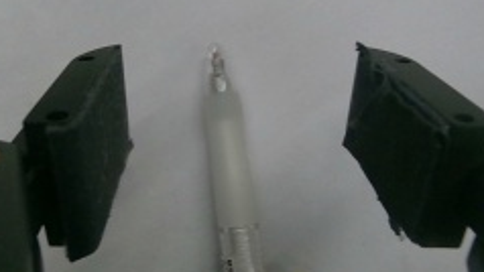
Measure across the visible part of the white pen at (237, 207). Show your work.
Real size ≈ 1.2 cm
Endpoints: (215, 211), (255, 204)
Apparent size = √((255 − 215)² + (211 − 204)²) = 41 px
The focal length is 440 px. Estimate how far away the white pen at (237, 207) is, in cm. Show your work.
Depth = focal length × real size / apparent size = 440 × 1.2 / 41 = 12.9 cm
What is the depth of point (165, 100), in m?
0.14
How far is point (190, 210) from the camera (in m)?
0.13
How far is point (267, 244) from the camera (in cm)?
13.0
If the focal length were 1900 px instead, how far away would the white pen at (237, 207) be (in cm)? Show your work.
Depth = focal length × real size / apparent size = 1900 × 1.2 / 41 = 55.6 cm
